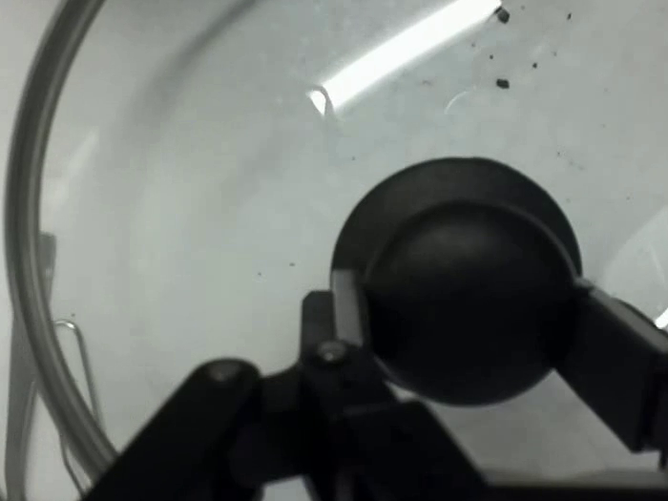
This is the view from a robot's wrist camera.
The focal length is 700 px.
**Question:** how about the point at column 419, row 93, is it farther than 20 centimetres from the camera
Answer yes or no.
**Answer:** yes

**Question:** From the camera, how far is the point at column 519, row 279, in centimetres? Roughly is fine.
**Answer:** 16

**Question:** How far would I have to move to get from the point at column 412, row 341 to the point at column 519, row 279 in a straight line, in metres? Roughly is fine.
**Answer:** 0.03

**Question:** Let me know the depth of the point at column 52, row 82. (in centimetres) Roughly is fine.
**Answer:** 19

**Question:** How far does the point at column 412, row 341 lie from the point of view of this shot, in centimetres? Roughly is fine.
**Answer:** 16

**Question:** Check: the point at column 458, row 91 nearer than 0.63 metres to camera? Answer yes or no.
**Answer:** yes

